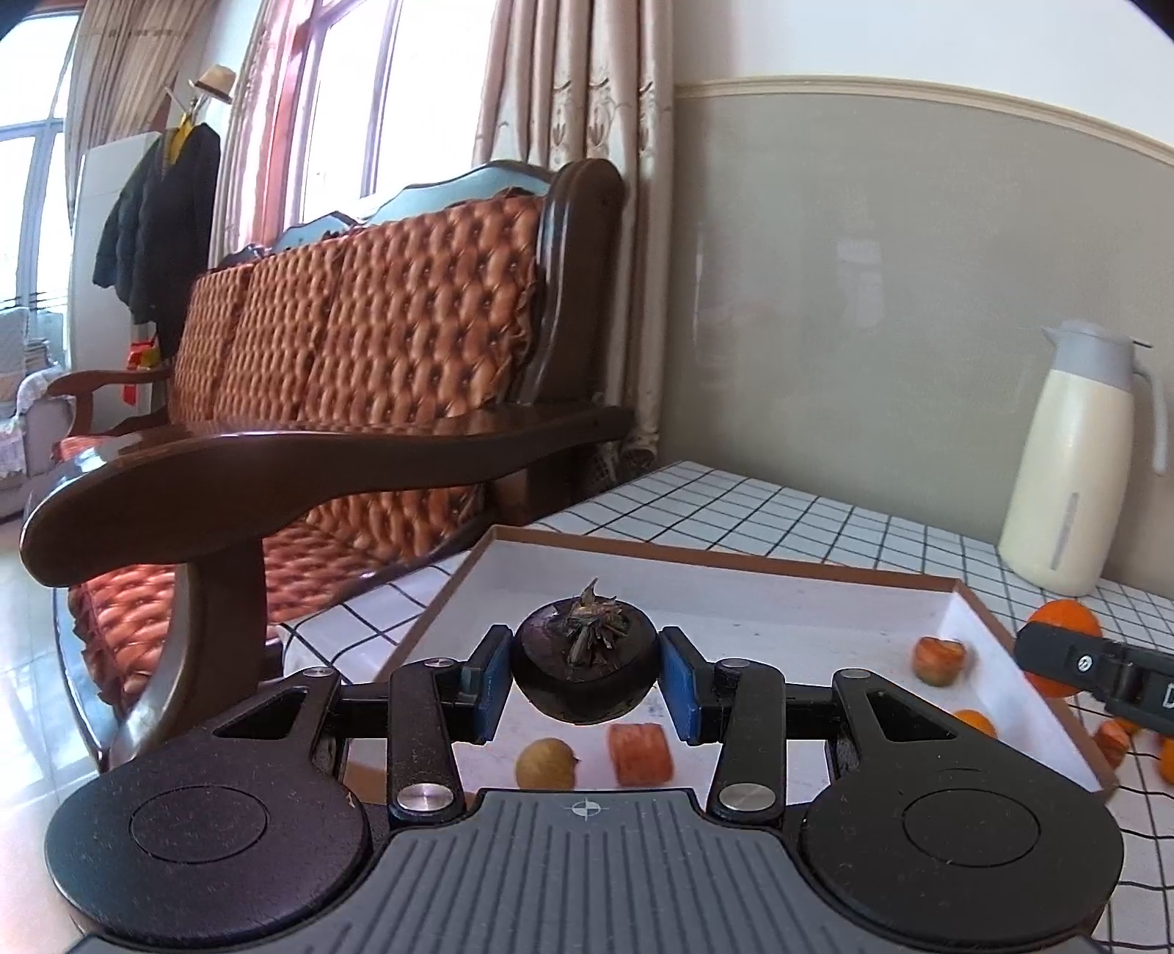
Relative to the small yellow fruit near (546, 763), tell me if the white cardboard tray near (734, 580) is right or left in the image.
right
Relative to the small yellow fruit near (546, 763), is the dark purple mangosteen farther from or closer to the camera?
closer
depth relative to the camera, the white cardboard tray near (734, 580) vs the small yellow fruit near (546, 763): farther or closer?
farther
Tell me whether the white cardboard tray near (734, 580) needs to go down or up in the image to reach the small yellow fruit near (546, 763).
down
With an aperture of 1.6 cm, is the gripper too narrow for the dark purple mangosteen? Reply YES or NO.
YES
